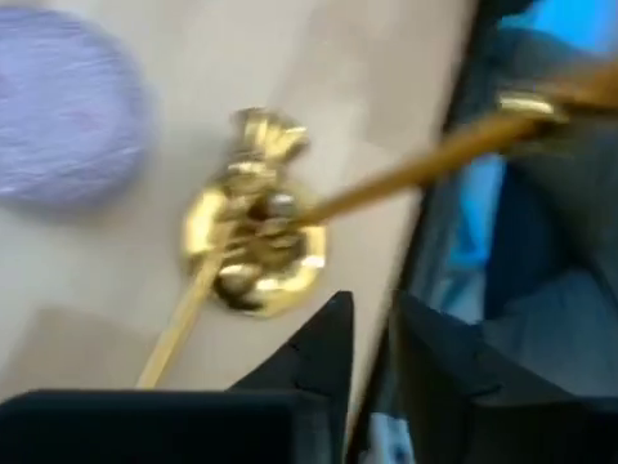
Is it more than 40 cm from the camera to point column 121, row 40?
No
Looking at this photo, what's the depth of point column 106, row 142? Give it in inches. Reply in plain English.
Point column 106, row 142 is at a depth of 5.4 in.
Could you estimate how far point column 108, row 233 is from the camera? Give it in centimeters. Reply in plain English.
Point column 108, row 233 sits 17.1 cm from the camera.
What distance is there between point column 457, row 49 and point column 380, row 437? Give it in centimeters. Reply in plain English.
The distance from point column 457, row 49 to point column 380, row 437 is 23.8 cm.
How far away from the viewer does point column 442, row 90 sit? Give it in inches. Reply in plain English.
Along the camera's viewing axis, point column 442, row 90 is 10.1 in out.
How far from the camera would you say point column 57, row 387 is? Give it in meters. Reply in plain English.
The range from the camera to point column 57, row 387 is 0.158 m.
